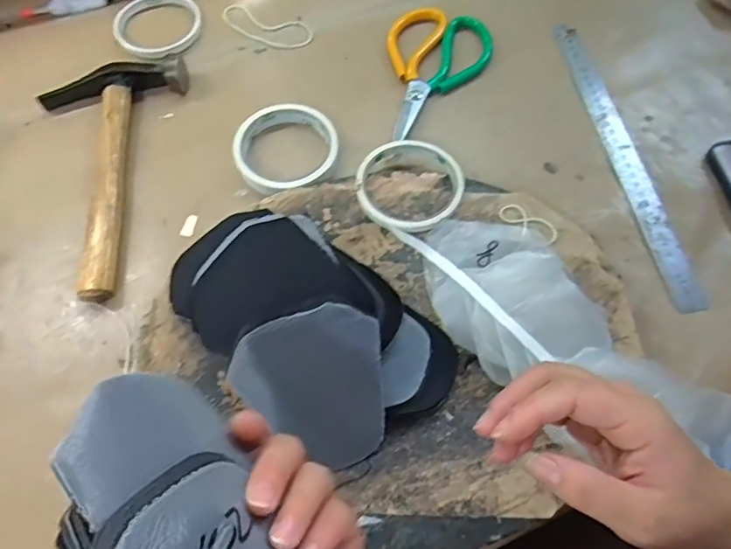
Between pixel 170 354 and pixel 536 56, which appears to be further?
pixel 536 56

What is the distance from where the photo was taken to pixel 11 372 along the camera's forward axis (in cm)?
40.0

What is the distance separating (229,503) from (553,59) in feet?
1.554

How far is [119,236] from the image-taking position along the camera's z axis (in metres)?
0.435

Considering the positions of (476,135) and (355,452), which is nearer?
(355,452)

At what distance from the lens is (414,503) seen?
342 mm

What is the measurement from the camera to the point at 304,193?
1.444 feet

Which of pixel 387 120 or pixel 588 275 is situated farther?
pixel 387 120

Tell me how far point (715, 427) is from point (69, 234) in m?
0.505

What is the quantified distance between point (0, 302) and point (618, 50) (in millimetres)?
583

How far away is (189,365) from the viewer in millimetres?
380

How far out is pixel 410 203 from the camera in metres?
0.435

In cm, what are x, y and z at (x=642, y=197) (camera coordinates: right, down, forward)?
(23.3, -6.5, 44.8)

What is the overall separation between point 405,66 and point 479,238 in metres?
0.197

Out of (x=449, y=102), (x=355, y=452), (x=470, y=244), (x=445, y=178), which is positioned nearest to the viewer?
(x=355, y=452)

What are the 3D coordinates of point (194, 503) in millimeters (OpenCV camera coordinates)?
(-64, 86, 201)

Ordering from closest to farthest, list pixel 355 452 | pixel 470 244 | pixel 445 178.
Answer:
pixel 355 452 → pixel 470 244 → pixel 445 178

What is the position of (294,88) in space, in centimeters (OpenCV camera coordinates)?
(-6.7, -17.6, 50.3)

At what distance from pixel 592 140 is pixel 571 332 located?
199 mm

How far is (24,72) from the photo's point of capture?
506 millimetres

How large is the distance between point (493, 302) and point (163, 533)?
0.863ft

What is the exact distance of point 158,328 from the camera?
392 millimetres

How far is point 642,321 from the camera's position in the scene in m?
0.397
